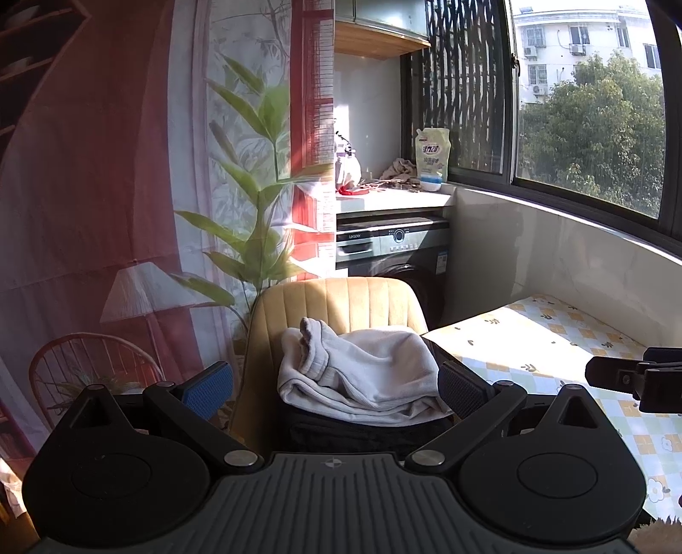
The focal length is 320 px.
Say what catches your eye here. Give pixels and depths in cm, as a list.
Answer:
- yellow chair (341, 303): 71.8 cm
- leafy plant (256, 239): 66.7 cm
- flowered checked cloth (554, 341): 65.6 cm

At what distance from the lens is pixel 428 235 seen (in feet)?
3.957

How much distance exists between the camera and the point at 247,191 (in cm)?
61.6

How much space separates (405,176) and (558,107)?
798 mm

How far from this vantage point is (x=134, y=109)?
43.0 centimetres

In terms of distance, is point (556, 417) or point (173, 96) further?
point (173, 96)

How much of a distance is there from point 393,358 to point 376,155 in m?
1.263

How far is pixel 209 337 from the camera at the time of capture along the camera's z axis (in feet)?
2.257

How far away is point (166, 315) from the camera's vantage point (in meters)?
0.613

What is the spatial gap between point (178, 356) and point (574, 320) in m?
1.064

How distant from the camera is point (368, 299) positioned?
72.8 centimetres

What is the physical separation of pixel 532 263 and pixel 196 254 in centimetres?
102.1

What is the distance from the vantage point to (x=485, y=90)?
1096 mm

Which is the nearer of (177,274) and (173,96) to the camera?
(173,96)

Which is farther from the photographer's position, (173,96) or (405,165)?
(405,165)

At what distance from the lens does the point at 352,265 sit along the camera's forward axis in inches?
42.81

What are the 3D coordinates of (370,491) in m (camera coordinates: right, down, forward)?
(0.006, 0.038, 0.051)

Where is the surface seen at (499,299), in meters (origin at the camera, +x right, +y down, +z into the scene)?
(0.610, 0.044, 1.116)
